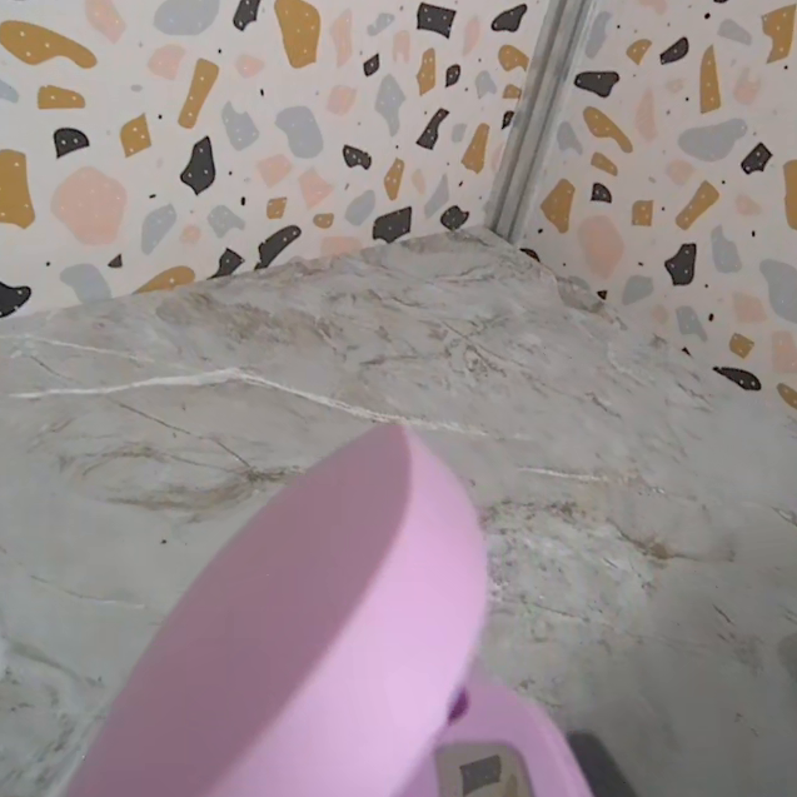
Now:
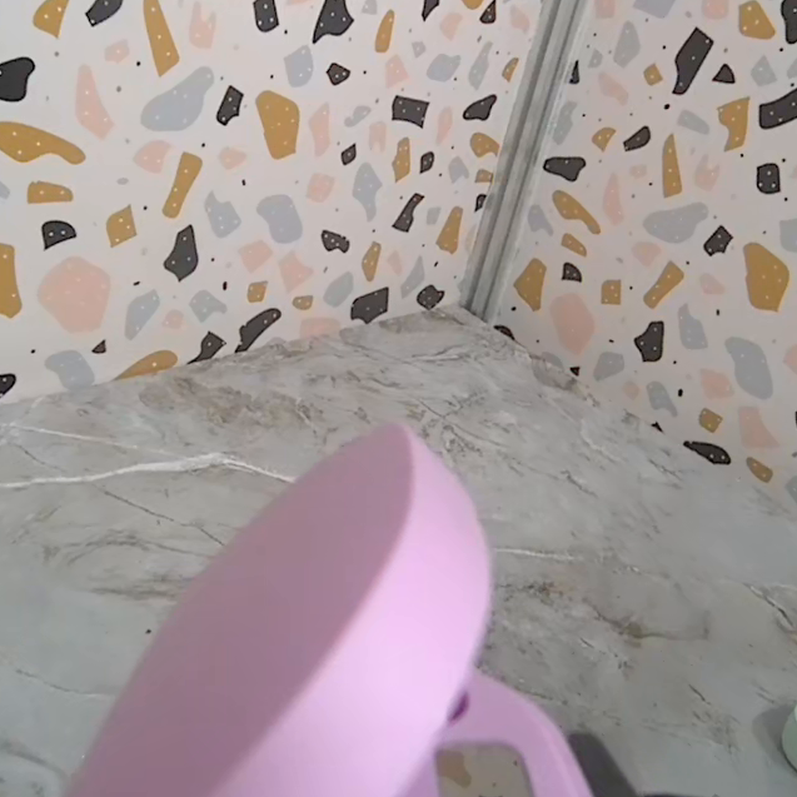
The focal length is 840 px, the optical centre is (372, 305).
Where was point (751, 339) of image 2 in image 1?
[787, 262]
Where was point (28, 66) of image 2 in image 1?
out of view
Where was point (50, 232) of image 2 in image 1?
[62, 139]
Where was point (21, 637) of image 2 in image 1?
[36, 544]
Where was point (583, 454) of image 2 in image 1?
[609, 377]
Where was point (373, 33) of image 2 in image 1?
out of view
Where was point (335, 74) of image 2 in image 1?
out of view
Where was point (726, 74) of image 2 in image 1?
out of view
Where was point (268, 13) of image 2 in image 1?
out of view
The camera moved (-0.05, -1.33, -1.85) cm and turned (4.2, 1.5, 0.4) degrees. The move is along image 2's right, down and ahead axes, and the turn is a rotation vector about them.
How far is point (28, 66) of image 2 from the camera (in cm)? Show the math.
Match in image 1: out of view, so can't triangulate
Depth by eye ~ 52.7 cm
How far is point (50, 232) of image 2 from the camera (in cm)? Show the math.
Match in image 1: (62, 139)
Lens distortion: small, but non-square pixels can throw off triangulation
Depth by eye ~ 58.7 cm
